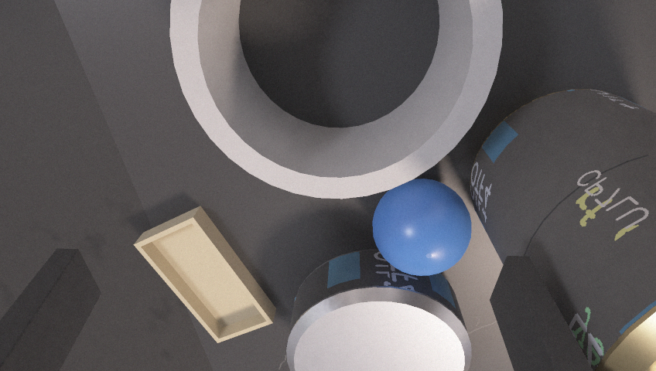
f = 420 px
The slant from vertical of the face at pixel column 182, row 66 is 90°.
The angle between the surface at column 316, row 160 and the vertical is 0°.
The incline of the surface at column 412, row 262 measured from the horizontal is 21°.
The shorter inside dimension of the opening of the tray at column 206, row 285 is 3 centimetres.
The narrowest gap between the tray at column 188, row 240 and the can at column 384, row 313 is 1 centimetre.
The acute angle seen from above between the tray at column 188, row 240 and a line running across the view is 63°.
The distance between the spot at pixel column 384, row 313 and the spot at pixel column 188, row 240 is 10 centimetres.
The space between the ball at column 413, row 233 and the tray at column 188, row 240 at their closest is 7 centimetres.
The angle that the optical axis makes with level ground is 63°.
